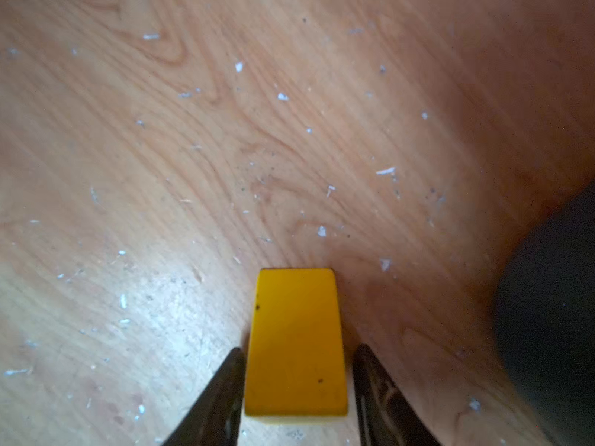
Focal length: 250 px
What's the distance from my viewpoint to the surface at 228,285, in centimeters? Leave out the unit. 10.0
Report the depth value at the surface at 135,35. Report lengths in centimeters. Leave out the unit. 9.4
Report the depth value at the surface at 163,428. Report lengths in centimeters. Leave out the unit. 10.6
